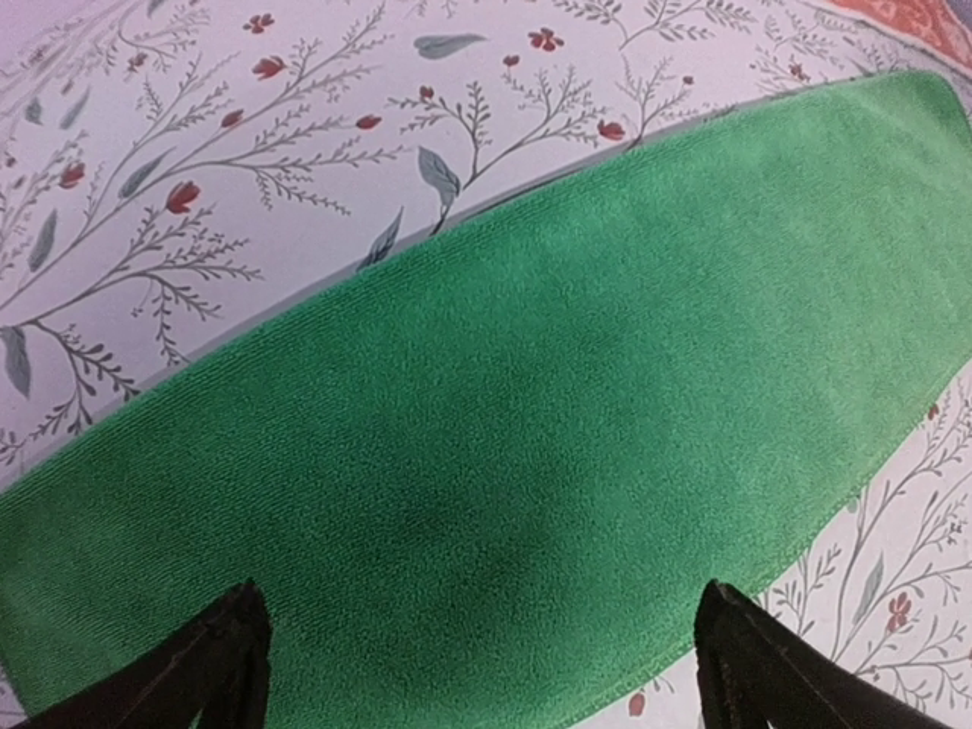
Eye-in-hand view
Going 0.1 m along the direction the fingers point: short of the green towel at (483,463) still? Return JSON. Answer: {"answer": false}
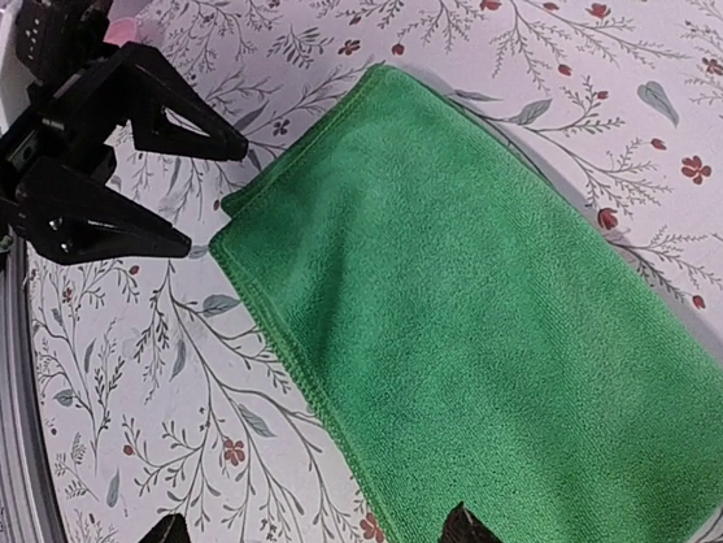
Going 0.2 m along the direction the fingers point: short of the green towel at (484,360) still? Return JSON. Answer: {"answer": false}
